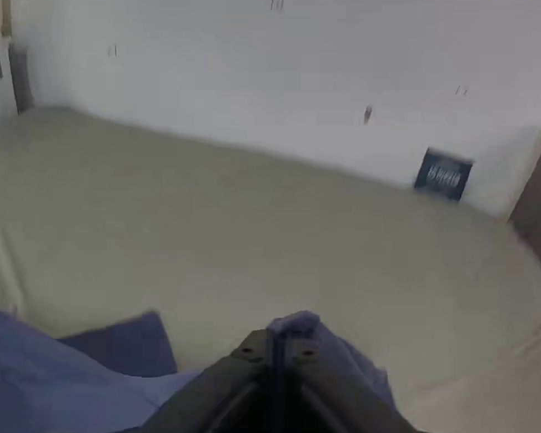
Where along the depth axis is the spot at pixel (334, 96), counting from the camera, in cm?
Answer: Depth: 92.2 cm.
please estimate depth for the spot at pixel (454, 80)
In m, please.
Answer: I'd estimate 0.782 m.
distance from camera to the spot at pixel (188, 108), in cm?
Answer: 107.1 cm or so.
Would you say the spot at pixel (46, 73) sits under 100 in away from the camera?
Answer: Yes.
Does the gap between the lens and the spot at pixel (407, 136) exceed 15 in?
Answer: Yes.
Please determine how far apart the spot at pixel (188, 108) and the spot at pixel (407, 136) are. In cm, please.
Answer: 76.3 cm
